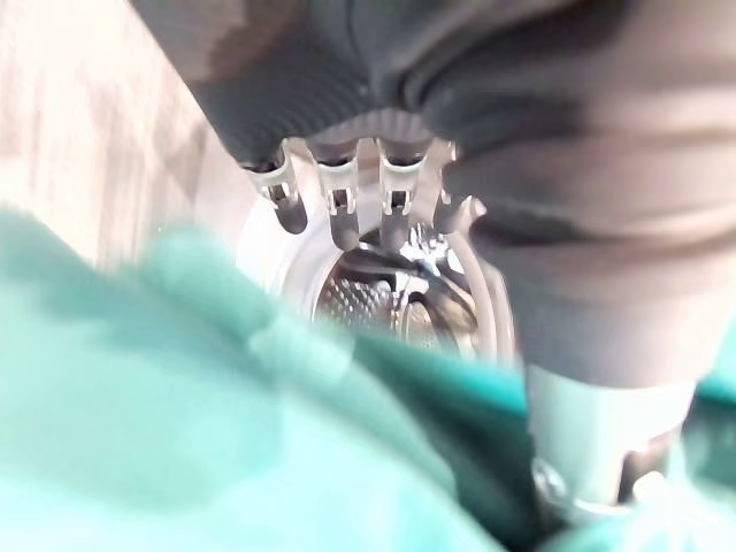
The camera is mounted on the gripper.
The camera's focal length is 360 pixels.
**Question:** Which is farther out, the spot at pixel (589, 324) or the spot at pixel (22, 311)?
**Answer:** spot at pixel (22, 311)

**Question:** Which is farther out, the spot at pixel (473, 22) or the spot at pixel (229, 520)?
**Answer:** spot at pixel (229, 520)

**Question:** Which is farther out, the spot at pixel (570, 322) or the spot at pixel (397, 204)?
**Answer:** spot at pixel (397, 204)

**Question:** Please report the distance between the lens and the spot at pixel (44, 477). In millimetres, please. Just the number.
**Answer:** 81

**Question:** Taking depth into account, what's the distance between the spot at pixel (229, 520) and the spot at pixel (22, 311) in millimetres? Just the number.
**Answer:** 91

